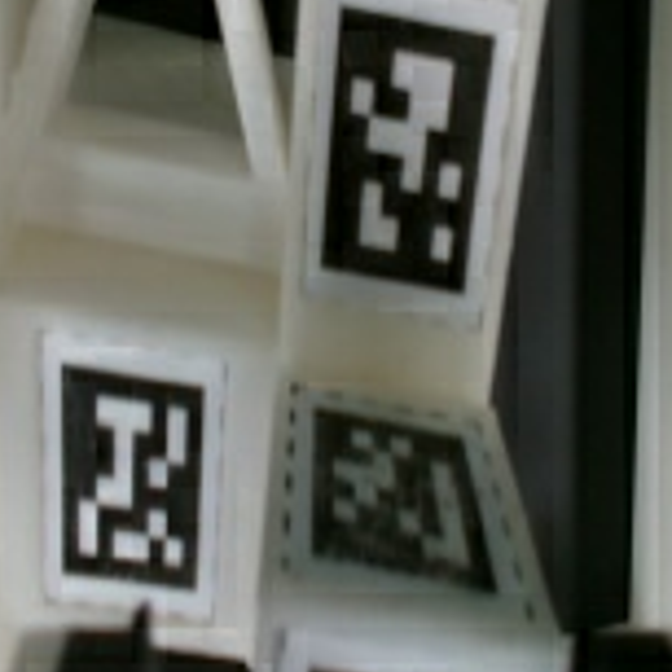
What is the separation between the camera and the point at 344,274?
3.71 inches

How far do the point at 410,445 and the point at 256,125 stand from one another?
33mm

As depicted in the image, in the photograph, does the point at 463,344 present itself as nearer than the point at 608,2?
Yes

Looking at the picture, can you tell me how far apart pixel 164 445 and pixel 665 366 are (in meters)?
0.148

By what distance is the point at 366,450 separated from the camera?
0.087 metres

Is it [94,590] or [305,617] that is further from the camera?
[94,590]

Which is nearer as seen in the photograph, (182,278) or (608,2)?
(182,278)

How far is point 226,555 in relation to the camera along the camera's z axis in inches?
4.07

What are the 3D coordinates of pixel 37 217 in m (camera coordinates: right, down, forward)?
(-0.043, -0.010, 0.099)

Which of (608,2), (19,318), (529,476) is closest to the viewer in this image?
(19,318)

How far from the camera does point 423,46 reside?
0.088 meters

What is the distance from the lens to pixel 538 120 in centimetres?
19.1

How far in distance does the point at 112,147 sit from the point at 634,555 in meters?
0.187

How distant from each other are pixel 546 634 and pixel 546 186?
13.6 cm

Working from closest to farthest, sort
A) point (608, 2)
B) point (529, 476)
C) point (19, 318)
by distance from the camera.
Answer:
point (19, 318) → point (608, 2) → point (529, 476)

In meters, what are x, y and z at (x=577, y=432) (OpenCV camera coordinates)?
(0.073, 0.016, 0.214)

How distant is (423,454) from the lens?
88 mm

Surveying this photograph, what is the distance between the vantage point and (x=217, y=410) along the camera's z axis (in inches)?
3.85

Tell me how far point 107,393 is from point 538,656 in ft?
0.197

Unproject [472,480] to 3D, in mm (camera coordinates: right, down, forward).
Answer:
(17, 10, 86)

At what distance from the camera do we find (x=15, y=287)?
9.4 cm

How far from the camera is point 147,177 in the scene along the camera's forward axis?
0.322 ft
